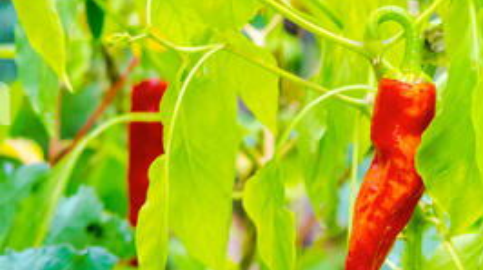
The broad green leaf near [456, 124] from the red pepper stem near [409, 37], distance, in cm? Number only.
5.2
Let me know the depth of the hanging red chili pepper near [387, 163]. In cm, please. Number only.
72.8
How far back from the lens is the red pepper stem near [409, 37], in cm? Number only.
71.7
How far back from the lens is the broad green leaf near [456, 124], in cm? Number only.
69.0
